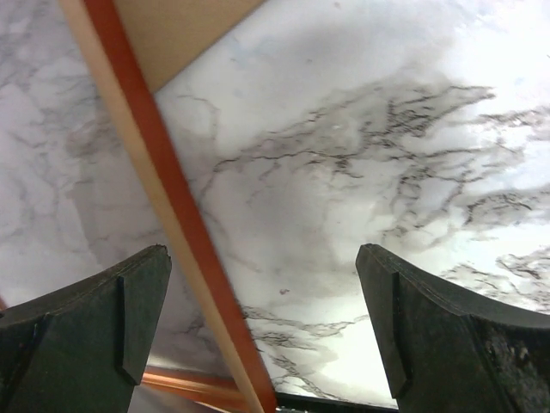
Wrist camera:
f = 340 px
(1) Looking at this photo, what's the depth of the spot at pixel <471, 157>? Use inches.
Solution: 5.7 in
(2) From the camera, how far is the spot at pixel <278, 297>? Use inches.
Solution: 8.8 in
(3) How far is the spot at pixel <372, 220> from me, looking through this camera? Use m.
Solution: 0.174 m
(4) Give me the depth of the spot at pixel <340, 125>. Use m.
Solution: 0.156 m
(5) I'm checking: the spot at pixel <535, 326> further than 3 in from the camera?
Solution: no
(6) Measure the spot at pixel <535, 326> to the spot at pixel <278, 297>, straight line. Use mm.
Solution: 177 mm
